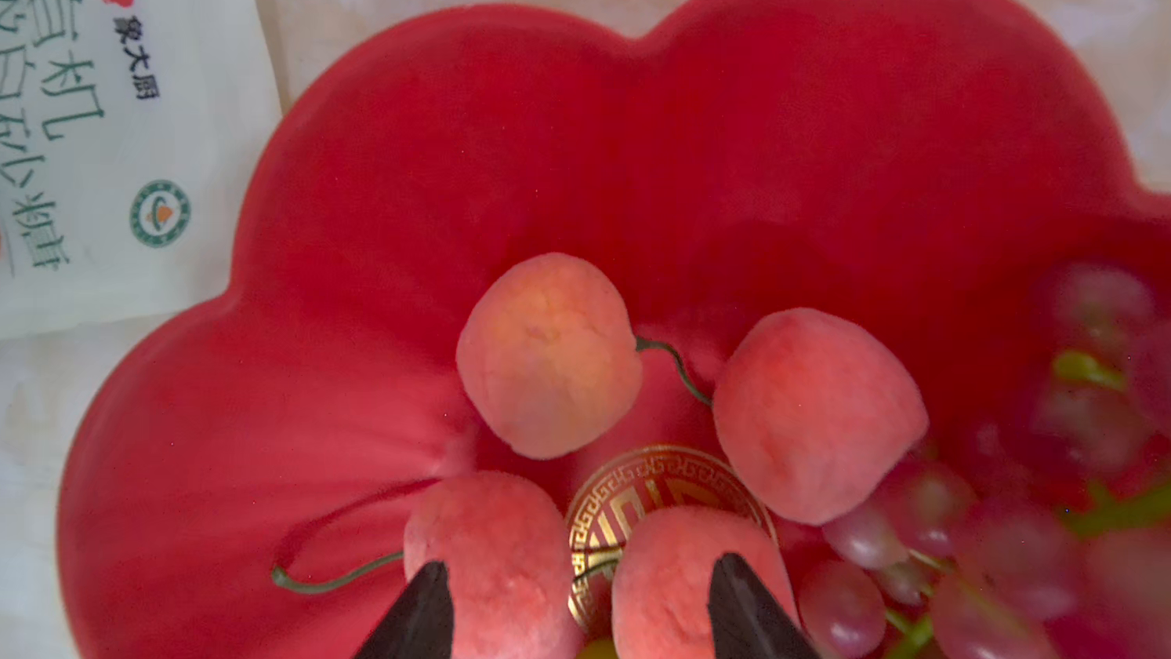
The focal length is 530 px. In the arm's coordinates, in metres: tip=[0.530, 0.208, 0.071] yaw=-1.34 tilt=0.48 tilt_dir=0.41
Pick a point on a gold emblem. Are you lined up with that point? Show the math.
Gold emblem: at (631, 489)
Where the gripper would land: (593, 487)
Error right in the picture ≈ 0.010 m
Error up in the picture ≈ 0.000 m
Picture right, in the arm's axes = (cos(yaw), sin(yaw)) = (cos(-1.34), sin(-1.34)) = (0.229, -0.973)
Picture up, in the arm's axes = (-sin(yaw), cos(yaw)) = (0.973, 0.229)
Move = error right * picture right + error up * picture up = 0.010 * (0.229, -0.973) + 0.000 * (0.973, 0.229) = (0.002, -0.010) m
Target = tip + move = (0.530, 0.208) + (0.002, -0.010) = (0.532, 0.198) m
Distance to move = sqrt(0.002^2 + (-0.010)^2) = 0.010 m
Lined up (within 0.02 m)? 0.010 < 0.02, so yes
